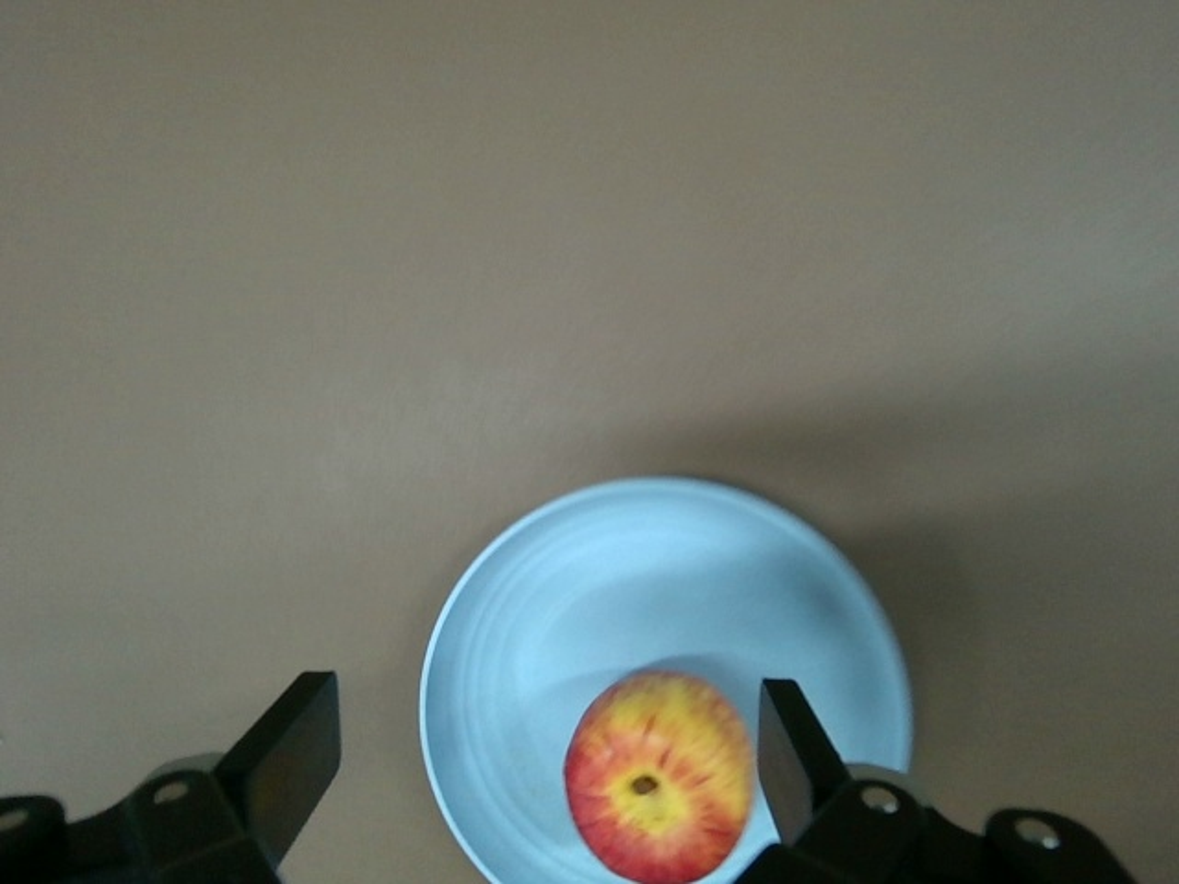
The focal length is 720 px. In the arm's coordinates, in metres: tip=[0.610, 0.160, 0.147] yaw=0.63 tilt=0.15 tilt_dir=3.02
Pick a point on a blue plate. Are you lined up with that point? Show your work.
Blue plate: at (686, 575)
Going straight down, the gripper lands at: (609, 596)
Offset right in the image ≈ 0.034 m
Offset up in the image ≈ 0.009 m
Image right, in the arm's axes = (cos(yaw), sin(yaw)) = (cos(0.63), sin(0.63)) = (0.808, 0.589)
Image up, in the arm's axes = (-sin(yaw), cos(yaw)) = (-0.589, 0.808)
Move = offset right * image right + offset up * image up = 0.034 * (0.808, 0.589) + 0.009 * (-0.589, 0.808) = (0.022, 0.027) m
Target = tip + move = (0.610, 0.160) + (0.022, 0.027) = (0.632, 0.187) m
Distance to move = sqrt(0.022^2 + 0.027^2) = 0.035 m
Lined up (within 0.02 m)? 0.035 >= 0.02, so no
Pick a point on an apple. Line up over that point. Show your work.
Apple: at (660, 750)
Going straight down, the gripper lands at: (609, 596)
Offset right in the image ≈ 0.023 m
Offset up in the image ≈ -0.045 m
Image right, in the arm's axes = (cos(yaw), sin(yaw)) = (cos(0.63), sin(0.63)) = (0.808, 0.589)
Image up, in the arm's axes = (-sin(yaw), cos(yaw)) = (-0.589, 0.808)
Move = offset right * image right + offset up * image up = 0.023 * (0.808, 0.589) + (-0.045) * (-0.589, 0.808) = (0.045, -0.023) m
Target = tip + move = (0.610, 0.160) + (0.045, -0.023) = (0.655, 0.137) m
Distance to move = sqrt(0.045^2 + (-0.023)^2) = 0.051 m
Already lined up (within 0.02 m)? 0.051 >= 0.02, so no
